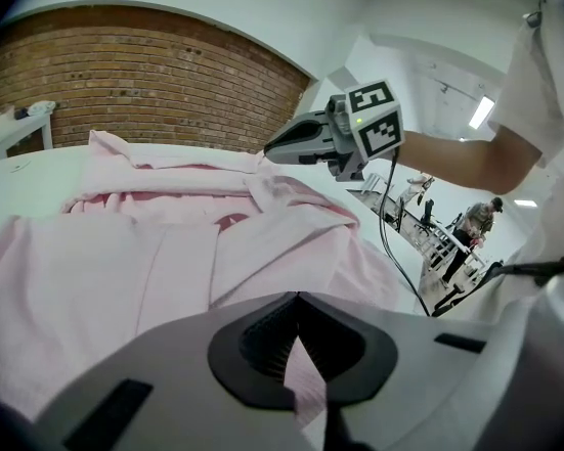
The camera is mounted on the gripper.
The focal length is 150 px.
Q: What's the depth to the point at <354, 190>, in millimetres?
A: 3818
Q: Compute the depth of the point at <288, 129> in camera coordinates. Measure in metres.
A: 0.215
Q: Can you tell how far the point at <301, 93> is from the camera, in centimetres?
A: 128.2
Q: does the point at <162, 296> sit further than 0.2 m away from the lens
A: No.
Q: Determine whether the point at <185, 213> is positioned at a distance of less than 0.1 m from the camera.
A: No.
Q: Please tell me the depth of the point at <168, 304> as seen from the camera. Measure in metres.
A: 0.104
